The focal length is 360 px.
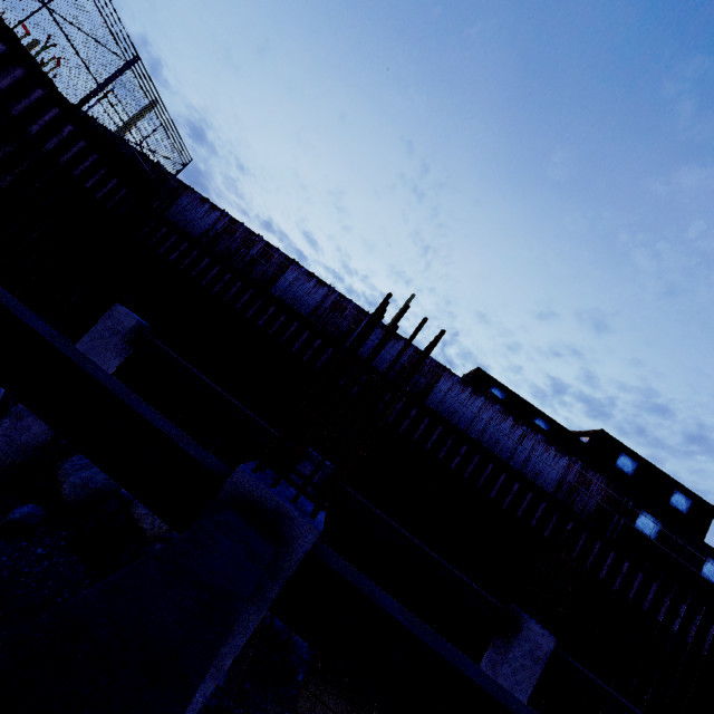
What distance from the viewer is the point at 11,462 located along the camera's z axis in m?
6.80

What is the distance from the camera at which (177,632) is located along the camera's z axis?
868 millimetres

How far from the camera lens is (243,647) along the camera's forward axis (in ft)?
23.9

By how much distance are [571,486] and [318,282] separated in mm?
13137

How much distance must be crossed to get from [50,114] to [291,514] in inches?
486

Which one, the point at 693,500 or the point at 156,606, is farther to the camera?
the point at 693,500

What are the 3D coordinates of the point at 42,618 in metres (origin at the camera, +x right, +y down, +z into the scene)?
(-0.59, 0.49, 0.67)

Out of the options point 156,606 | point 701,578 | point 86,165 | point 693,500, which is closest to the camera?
point 156,606

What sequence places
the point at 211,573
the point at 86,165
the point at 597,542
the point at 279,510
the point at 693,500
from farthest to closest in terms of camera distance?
1. the point at 693,500
2. the point at 597,542
3. the point at 86,165
4. the point at 279,510
5. the point at 211,573

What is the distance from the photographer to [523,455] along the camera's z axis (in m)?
14.2

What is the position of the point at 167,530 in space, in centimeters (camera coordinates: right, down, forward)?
(-415, 381, 784)

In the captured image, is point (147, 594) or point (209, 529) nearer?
point (147, 594)

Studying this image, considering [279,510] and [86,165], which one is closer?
[279,510]

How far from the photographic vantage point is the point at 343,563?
7.52 ft

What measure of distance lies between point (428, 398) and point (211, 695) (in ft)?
35.4

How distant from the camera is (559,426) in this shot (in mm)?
19531

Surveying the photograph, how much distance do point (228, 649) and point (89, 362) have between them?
2029 mm

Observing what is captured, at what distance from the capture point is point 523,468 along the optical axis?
14070mm

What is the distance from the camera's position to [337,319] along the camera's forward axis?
15086 millimetres

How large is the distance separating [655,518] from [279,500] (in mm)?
17753

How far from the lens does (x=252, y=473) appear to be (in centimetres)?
211

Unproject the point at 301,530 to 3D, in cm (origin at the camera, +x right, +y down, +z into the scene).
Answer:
(-31, 97, 201)

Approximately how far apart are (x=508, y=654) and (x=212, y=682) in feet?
22.0
